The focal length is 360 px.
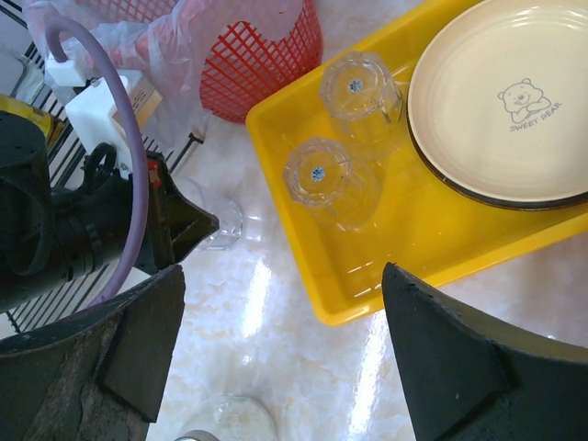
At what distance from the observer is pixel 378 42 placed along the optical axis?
35.1 cm

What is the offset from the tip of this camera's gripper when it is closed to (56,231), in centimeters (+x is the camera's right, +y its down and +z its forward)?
(-14.4, -1.5, 7.3)

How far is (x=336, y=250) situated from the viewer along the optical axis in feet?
1.29

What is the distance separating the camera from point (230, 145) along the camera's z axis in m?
0.48

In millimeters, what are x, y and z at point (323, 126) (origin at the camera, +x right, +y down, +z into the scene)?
(35, -114, 424)

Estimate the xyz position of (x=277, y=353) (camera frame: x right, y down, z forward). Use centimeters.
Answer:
(-1.9, 14.7, 40.7)

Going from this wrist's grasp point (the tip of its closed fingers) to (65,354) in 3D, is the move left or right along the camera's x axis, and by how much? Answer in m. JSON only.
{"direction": "left", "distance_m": 0.040}

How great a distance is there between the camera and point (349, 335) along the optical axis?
379 mm

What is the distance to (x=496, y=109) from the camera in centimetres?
33.9

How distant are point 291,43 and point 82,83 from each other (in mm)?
193

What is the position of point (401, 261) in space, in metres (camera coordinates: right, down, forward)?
(0.110, 0.039, 0.369)

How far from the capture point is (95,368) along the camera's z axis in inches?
3.10

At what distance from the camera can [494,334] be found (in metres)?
0.08

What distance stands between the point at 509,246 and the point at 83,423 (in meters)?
0.30

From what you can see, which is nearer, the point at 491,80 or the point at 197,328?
the point at 491,80

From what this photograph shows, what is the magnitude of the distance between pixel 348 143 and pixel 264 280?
18.4 cm

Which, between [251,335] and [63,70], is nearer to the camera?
[63,70]

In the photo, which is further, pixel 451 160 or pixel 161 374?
pixel 451 160

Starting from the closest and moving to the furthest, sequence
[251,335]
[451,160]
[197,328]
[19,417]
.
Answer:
[19,417] → [451,160] → [251,335] → [197,328]

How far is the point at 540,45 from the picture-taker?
33.0 centimetres

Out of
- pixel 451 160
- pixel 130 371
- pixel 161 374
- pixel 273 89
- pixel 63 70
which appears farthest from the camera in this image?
pixel 273 89

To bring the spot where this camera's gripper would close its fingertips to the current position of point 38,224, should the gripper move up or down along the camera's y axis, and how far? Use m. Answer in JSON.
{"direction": "up", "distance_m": 0.020}

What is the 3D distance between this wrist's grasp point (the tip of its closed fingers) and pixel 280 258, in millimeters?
276

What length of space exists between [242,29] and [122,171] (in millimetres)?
148

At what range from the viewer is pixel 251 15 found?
0.27 metres

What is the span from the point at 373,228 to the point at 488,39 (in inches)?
8.42

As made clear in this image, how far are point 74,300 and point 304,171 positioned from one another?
17.07 inches
